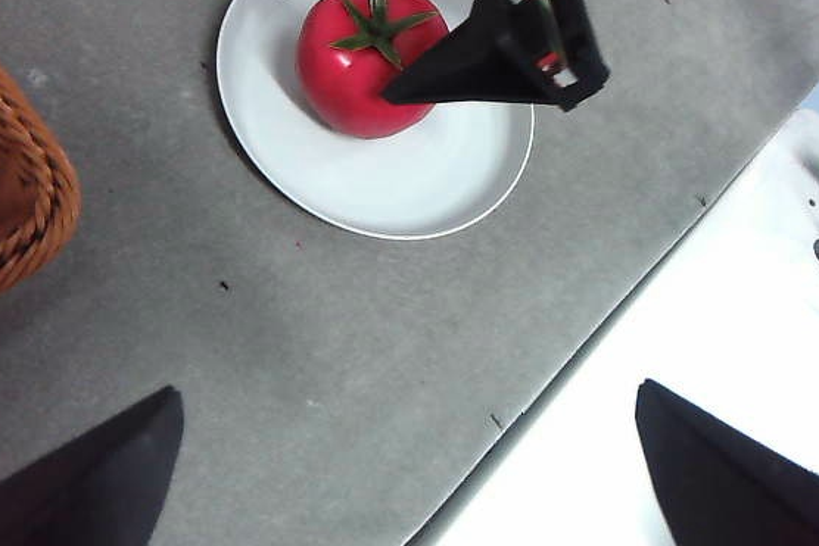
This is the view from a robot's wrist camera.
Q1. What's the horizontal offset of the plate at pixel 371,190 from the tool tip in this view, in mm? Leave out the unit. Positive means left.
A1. 23

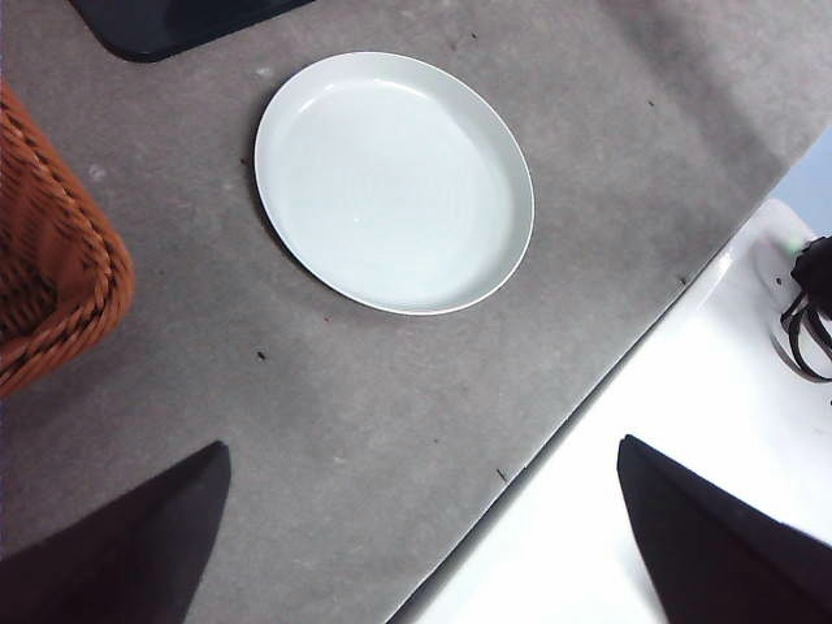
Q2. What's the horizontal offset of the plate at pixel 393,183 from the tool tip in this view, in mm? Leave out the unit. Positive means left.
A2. 23

